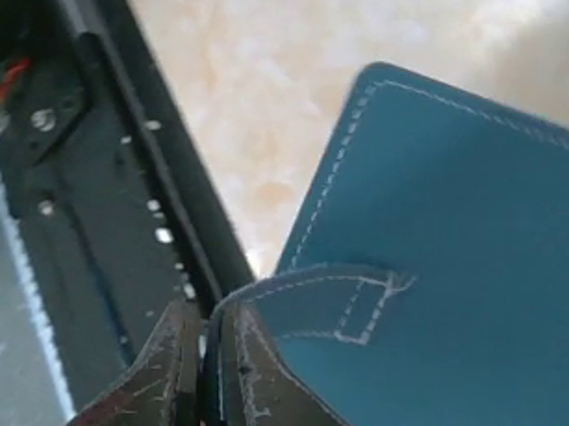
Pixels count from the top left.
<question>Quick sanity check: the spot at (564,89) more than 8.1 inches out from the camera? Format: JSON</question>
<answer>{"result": true}</answer>
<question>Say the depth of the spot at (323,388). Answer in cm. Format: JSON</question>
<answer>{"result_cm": 17.2}</answer>
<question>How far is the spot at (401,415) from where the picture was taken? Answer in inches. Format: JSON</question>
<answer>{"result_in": 6.9}</answer>
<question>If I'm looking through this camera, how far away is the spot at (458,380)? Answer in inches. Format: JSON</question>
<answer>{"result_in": 6.8}</answer>
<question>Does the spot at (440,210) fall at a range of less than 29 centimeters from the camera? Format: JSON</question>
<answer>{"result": true}</answer>
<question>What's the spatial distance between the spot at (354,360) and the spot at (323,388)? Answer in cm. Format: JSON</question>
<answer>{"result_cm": 0.9}</answer>
